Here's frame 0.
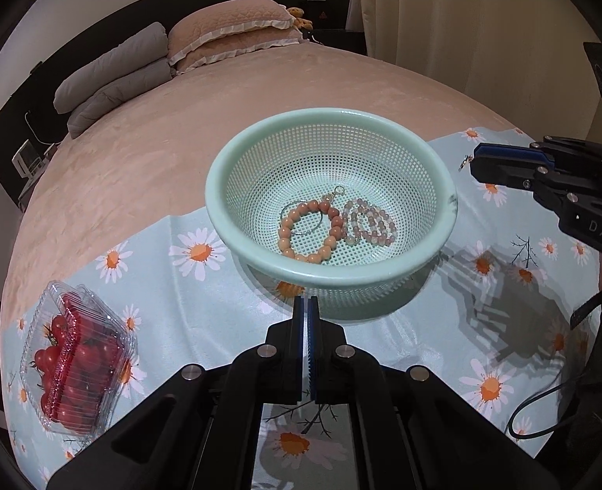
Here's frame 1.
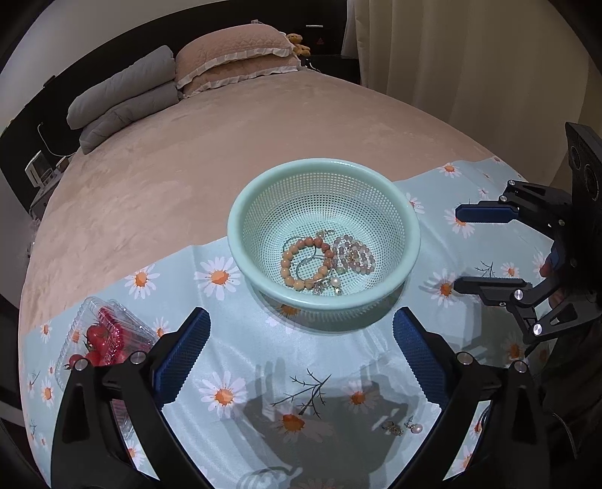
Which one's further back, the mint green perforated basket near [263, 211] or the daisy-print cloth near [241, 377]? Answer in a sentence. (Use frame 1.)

That would be the mint green perforated basket.

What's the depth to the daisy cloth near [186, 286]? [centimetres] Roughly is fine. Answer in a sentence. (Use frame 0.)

I'd estimate 21 cm.

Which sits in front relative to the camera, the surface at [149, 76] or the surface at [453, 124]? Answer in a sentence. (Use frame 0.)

The surface at [453, 124] is nearer the lens.

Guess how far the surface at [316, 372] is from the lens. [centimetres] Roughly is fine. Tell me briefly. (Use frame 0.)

Roughly 7 cm from the viewpoint.

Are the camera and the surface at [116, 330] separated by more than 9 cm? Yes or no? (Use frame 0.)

yes

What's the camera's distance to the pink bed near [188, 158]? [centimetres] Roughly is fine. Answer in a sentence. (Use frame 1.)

The camera is 47 cm from the pink bed near [188, 158].

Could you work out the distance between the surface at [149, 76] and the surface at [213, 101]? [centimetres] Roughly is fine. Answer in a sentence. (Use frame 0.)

My estimate is 71 cm.

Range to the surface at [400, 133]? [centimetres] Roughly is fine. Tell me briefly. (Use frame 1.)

Looks like 50 cm.

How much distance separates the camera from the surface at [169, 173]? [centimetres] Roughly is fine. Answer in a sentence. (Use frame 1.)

The surface at [169, 173] sits about 44 cm away.

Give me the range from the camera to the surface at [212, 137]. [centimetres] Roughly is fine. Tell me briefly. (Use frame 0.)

About 36 cm.

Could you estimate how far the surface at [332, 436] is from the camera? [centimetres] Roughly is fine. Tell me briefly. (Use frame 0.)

Estimated at 14 cm.

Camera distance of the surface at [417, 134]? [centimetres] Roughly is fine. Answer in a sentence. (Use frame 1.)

The camera is 51 cm from the surface at [417, 134].

